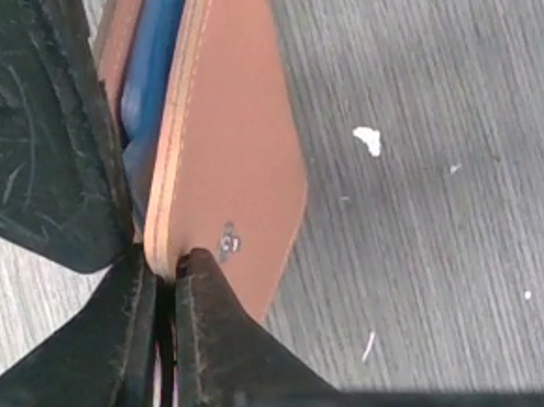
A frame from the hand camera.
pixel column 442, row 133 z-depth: 25.4 centimetres.
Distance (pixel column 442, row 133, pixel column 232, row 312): 16.1 centimetres.
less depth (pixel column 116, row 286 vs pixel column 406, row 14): Pixel column 116, row 286.
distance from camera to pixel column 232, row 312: 10.8 centimetres.
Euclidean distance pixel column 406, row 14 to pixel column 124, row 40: 13.9 centimetres.
